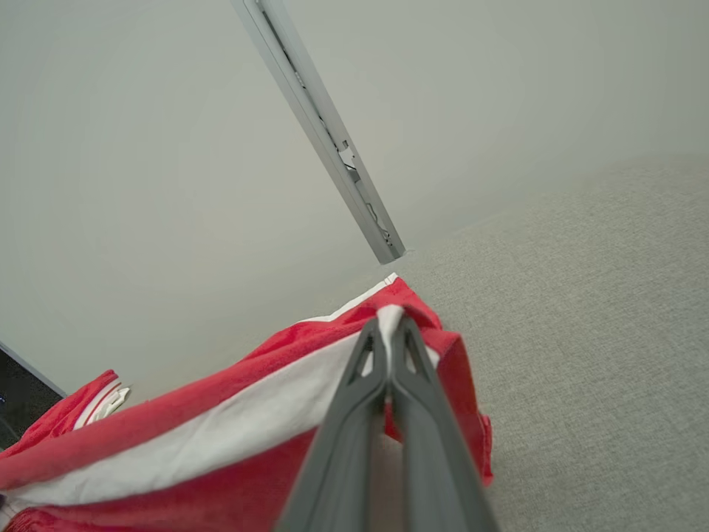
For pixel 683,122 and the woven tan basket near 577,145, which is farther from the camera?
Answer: I can't tell, because I don't see any woven tan basket.
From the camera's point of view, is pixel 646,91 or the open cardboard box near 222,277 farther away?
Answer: I'd need a view that shows the open cardboard box, and this one doesn't.
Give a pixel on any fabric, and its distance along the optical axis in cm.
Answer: 267,428, 11.8 cm
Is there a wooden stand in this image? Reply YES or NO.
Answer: NO
